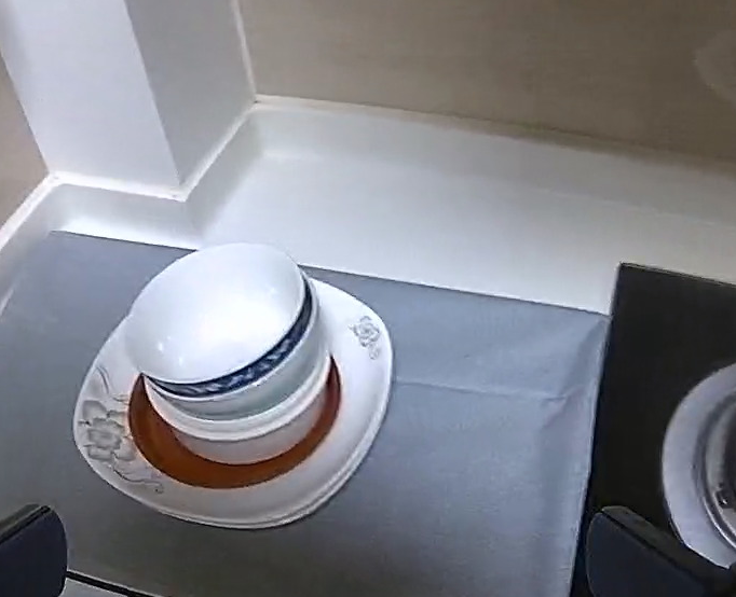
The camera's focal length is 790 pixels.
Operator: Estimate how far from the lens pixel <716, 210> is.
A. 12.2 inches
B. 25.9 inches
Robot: B. 25.9 inches
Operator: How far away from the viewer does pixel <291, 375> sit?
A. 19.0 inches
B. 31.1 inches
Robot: A. 19.0 inches
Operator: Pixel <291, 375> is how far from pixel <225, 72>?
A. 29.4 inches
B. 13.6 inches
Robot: B. 13.6 inches
